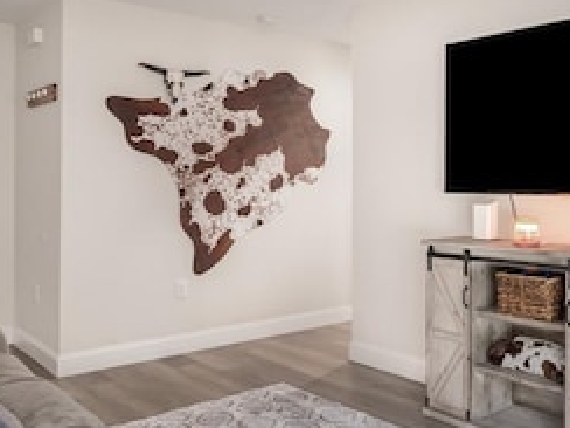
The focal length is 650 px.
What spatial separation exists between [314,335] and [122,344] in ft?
4.47

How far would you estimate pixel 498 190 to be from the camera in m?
3.08

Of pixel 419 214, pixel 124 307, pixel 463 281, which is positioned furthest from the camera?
pixel 124 307

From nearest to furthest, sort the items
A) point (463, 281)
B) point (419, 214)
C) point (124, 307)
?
point (463, 281) → point (419, 214) → point (124, 307)

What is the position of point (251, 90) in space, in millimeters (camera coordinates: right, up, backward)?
(-205, 943, -5084)

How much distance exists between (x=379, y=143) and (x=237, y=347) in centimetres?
189

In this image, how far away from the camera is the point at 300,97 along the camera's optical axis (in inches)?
209

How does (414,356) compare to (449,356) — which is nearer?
(449,356)

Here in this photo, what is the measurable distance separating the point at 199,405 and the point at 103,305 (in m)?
1.23

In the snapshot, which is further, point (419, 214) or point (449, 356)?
point (419, 214)

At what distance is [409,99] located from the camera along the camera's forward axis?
12.9 ft

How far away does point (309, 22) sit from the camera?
4843mm

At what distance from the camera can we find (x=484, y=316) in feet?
10.0

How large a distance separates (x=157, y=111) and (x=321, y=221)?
1.58 metres

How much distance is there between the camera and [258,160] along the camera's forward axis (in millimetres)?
5110

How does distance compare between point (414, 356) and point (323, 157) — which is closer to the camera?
point (414, 356)

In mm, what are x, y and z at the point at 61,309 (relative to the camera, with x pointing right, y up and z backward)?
(-1306, -588, -4578)

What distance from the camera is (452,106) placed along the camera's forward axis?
332cm

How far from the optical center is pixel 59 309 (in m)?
4.59

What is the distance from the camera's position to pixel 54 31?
465 cm

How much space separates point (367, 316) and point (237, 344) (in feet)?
3.93

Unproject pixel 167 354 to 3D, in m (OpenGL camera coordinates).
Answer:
(-0.73, -0.95, -4.85)

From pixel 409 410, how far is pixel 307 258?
7.17ft
